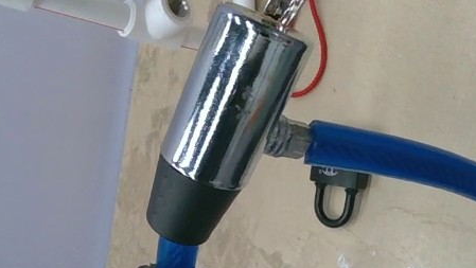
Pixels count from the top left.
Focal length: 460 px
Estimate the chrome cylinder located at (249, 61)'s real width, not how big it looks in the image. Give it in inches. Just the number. 0.9
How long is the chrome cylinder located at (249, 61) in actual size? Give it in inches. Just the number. 1.5
